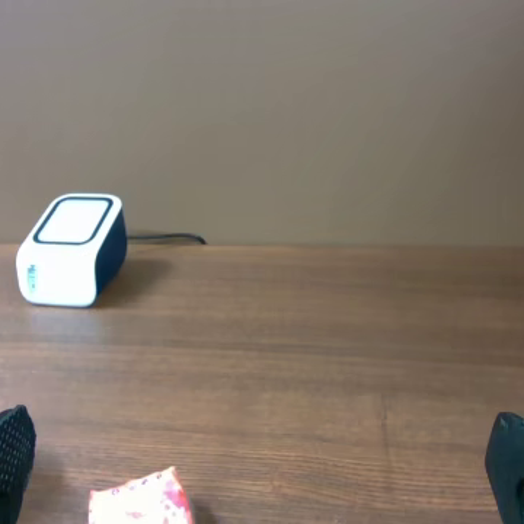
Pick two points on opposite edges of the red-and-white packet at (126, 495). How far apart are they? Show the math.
Real span ≈ 5.3 cm
Edges: (90, 495), (185, 495)
Apparent span = 185 - 90 = 95 px
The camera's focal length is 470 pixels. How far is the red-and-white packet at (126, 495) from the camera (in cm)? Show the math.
Distance from the camera = focal length × real span / apparent span = 470 × 5.3 / 95 = 26.2 cm
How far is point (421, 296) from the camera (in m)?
0.505
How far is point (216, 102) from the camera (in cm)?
55.7
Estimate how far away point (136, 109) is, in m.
0.568
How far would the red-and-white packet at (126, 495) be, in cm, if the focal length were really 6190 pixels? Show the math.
Distance from the camera = focal length × real span / apparent span = 6190 × 5.3 / 95 = 345.3 cm
